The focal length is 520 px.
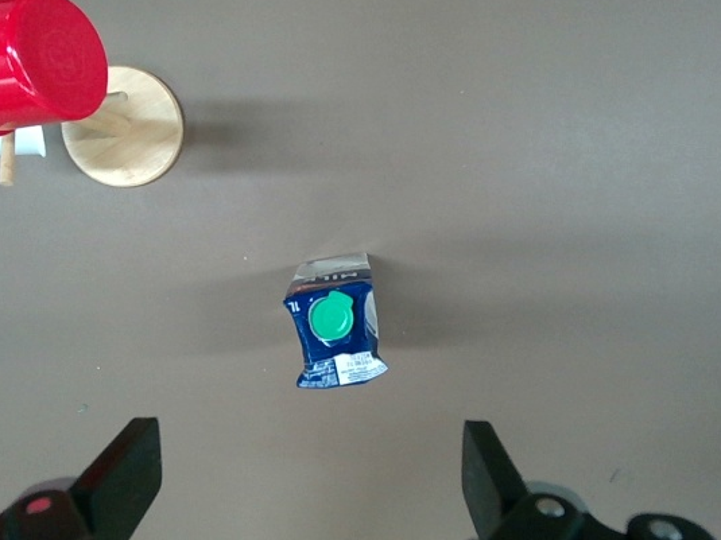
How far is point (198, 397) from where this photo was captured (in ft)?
1.94

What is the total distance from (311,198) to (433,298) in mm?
175

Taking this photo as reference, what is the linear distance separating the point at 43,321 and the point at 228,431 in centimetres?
24.1

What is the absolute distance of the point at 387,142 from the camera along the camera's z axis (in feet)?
1.84

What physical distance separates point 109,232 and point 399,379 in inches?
14.22

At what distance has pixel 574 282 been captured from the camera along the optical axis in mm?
597

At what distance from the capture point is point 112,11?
1.721 feet

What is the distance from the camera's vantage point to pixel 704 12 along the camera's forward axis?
22.09 inches

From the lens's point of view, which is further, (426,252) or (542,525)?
(426,252)

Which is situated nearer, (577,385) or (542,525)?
(542,525)

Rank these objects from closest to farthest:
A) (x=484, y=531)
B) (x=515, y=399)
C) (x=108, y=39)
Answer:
1. (x=484, y=531)
2. (x=108, y=39)
3. (x=515, y=399)

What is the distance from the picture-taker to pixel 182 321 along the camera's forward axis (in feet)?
1.90

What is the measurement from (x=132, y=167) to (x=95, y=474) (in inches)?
19.09

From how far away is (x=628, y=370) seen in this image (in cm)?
61.7

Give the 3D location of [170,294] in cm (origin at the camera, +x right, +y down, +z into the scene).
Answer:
(-21.1, 2.7, 57.3)

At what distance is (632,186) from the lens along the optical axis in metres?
0.58

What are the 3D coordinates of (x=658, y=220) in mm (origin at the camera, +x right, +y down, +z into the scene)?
(334, -56, 592)

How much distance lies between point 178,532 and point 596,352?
533 millimetres

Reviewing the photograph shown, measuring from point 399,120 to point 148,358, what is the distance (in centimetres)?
38.4

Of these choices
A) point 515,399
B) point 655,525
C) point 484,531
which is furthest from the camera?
point 515,399

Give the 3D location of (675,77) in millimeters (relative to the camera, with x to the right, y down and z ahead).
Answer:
(343, -210, 569)

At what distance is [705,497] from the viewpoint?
64.7cm

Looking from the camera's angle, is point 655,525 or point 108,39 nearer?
point 655,525
